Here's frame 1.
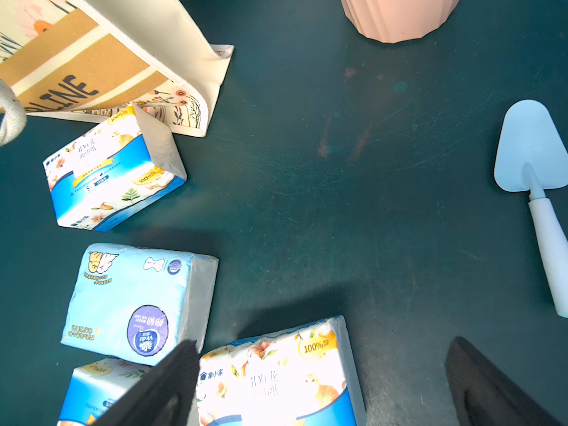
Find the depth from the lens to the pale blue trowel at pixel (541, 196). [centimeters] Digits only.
24.1
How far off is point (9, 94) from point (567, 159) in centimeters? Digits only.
54.5
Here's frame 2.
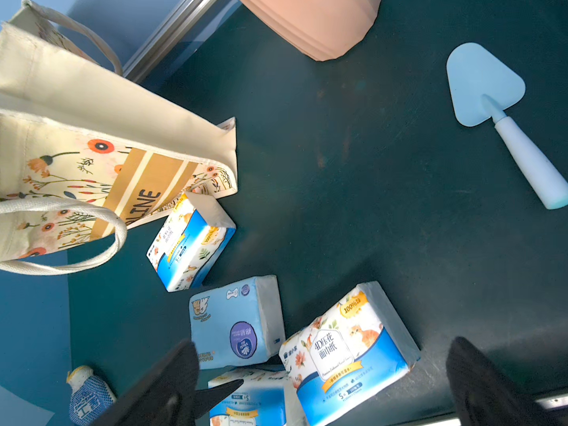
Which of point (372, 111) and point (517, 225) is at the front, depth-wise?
point (517, 225)
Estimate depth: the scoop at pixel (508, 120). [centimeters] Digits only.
26.2
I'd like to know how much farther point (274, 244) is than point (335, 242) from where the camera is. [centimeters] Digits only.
5.9
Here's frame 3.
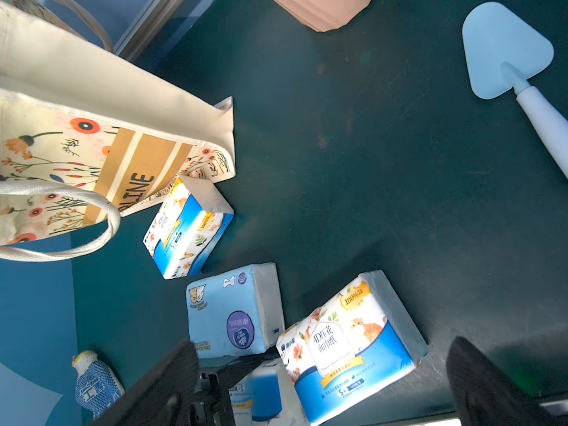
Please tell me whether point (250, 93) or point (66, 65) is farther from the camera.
point (250, 93)
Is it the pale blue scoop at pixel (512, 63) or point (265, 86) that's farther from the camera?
point (265, 86)
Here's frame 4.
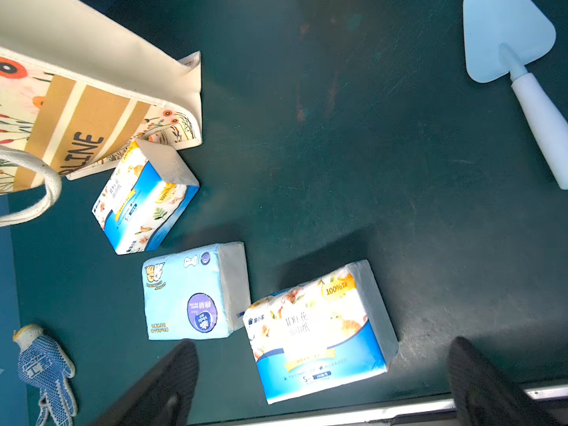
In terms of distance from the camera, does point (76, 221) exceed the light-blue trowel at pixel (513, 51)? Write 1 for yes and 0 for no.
1
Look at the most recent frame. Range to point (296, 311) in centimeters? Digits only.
25.9
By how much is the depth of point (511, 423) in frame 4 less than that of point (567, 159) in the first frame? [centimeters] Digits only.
18.2
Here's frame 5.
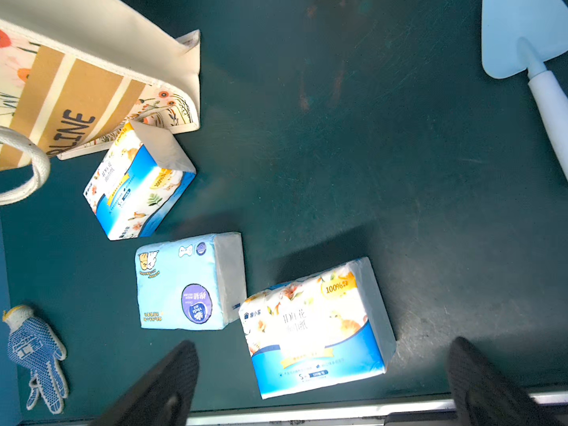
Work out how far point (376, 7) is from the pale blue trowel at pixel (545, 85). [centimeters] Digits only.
18.6
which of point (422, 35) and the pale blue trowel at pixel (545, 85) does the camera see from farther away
point (422, 35)
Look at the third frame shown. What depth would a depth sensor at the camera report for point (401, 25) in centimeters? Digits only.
32.0
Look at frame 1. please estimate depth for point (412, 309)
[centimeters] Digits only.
26.8
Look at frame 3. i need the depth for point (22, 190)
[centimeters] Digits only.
31.9
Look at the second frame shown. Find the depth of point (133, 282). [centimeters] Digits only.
63.6
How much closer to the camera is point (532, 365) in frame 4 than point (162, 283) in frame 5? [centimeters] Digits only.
13.6
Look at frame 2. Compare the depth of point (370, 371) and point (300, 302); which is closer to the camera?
point (370, 371)
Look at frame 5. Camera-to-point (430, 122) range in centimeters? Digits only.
25.8
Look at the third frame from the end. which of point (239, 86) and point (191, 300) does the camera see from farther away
point (239, 86)
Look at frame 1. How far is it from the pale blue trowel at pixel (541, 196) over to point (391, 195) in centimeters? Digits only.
14.8
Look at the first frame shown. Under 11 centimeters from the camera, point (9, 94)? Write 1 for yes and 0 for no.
0
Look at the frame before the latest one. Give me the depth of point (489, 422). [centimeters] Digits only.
7.2
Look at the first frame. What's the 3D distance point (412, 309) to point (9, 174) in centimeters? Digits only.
62.9
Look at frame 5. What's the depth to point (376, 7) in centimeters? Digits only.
28.4
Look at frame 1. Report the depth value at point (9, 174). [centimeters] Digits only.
48.5
